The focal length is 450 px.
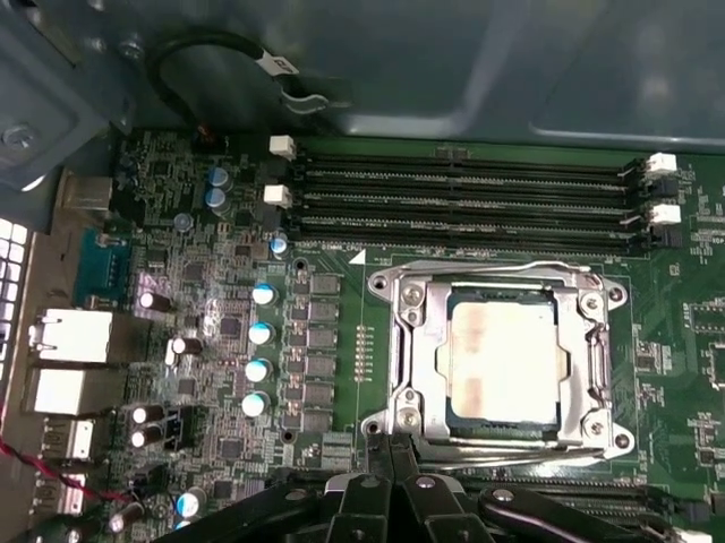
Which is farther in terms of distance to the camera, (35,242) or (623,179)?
(623,179)

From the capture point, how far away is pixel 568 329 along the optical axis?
16.9 cm

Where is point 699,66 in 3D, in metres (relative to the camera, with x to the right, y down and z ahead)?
(0.107, -0.066, 0.140)

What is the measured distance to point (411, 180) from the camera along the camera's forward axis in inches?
7.24

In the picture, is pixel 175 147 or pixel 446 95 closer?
pixel 446 95

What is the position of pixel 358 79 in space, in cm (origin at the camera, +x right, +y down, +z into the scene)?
(-0.1, -7.0, 15.9)

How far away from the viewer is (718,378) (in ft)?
0.568

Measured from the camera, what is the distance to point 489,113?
0.172 meters

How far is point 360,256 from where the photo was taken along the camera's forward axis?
0.182m

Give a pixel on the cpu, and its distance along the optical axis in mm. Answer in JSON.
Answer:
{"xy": [504, 362], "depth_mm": 166}

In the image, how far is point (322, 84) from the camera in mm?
162

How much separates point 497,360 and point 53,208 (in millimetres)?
167

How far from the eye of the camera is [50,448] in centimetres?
15.4

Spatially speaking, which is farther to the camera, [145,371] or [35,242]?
[145,371]

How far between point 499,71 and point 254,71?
82mm

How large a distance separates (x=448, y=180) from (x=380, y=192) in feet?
0.093

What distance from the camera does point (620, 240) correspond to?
17.9 cm

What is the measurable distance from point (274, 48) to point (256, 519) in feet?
0.441
